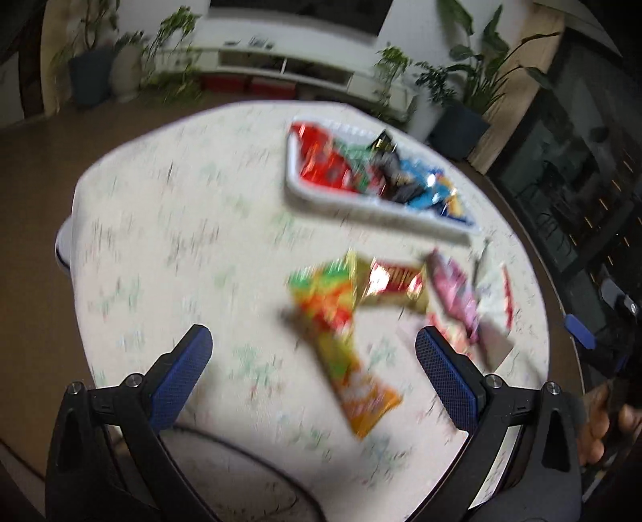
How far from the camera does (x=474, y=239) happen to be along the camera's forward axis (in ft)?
1.170

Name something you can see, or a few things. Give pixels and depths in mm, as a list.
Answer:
- table (169, 225): 208 mm
- white tray (321, 197): 252 mm

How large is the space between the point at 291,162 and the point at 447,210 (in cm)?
23.2

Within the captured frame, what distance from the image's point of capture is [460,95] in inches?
63.94

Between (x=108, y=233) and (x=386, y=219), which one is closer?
(x=108, y=233)

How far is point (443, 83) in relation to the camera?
1.491 meters

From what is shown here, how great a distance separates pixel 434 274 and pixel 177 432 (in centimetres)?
28.1

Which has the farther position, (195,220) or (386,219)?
(386,219)

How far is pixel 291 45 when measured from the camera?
1459mm

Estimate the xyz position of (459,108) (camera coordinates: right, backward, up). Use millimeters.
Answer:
(1247, -1565, 1279)

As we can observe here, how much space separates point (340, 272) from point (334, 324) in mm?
42

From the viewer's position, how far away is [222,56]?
1326 millimetres

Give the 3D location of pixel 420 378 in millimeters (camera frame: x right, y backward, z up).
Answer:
(96, -188, -108)

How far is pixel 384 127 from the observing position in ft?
1.824

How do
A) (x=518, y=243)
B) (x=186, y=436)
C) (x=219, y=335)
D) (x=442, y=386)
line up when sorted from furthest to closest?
(x=518, y=243) > (x=219, y=335) > (x=186, y=436) > (x=442, y=386)

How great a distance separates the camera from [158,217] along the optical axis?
20.8 centimetres

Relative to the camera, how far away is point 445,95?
1529 millimetres

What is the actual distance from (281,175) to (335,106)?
0.383 metres
